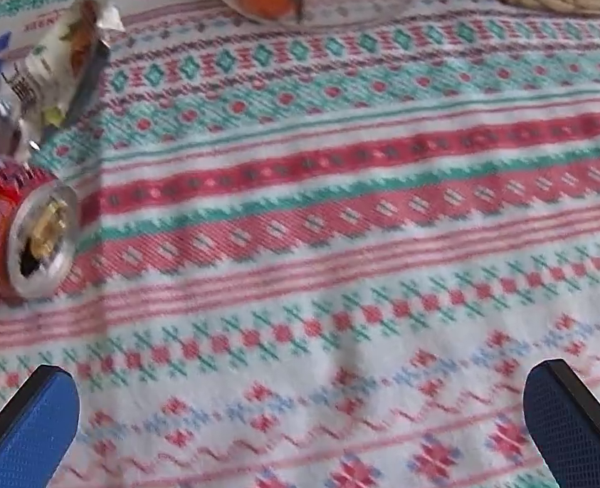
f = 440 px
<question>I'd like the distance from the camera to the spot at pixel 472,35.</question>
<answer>Its depth is about 241 millimetres.</answer>
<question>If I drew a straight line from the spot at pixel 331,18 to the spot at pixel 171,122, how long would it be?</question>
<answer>About 96 millimetres apart.</answer>
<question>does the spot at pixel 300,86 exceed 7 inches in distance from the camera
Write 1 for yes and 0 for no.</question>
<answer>1</answer>
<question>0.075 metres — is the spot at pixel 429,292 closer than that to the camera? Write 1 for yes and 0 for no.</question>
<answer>0</answer>
